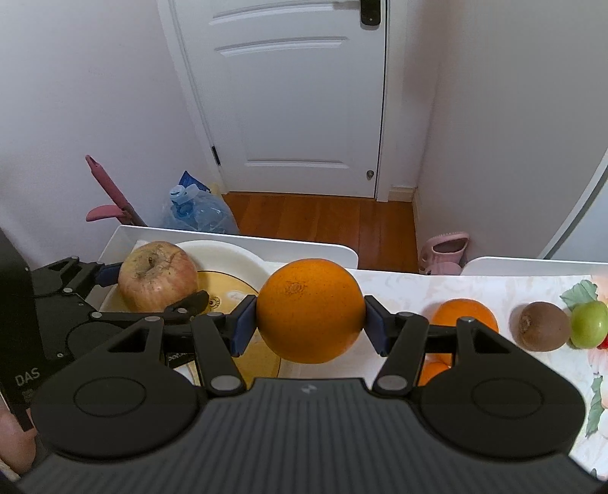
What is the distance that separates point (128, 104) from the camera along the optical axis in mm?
732

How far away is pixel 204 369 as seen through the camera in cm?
6.2

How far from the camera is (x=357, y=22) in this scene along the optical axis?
0.733 meters

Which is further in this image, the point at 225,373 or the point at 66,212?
the point at 66,212

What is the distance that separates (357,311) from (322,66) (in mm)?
994

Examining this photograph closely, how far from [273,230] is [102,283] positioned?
1.114 m

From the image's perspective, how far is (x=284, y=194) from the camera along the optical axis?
4.695 feet

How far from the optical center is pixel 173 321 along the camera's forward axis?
16.1cm

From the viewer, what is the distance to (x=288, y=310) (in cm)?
11.6

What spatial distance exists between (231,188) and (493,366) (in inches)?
58.69

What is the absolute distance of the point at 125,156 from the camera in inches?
30.58

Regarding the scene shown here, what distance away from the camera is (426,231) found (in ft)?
3.404

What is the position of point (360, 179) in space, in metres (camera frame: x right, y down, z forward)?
(0.249, -0.250, 1.285)

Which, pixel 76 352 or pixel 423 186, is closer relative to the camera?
pixel 76 352

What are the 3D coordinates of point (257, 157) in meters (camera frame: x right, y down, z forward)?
(-0.230, -0.353, 1.269)

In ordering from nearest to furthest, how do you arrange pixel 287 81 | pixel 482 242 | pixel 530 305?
pixel 530 305 < pixel 482 242 < pixel 287 81

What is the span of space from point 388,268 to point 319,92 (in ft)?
2.450

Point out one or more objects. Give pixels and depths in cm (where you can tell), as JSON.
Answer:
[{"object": "kiwi", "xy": [542, 325], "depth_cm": 17.6}, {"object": "bench", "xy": [399, 281], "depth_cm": 25.2}, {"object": "apple", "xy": [158, 276], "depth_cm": 19.8}, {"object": "green fruit", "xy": [589, 323]}]
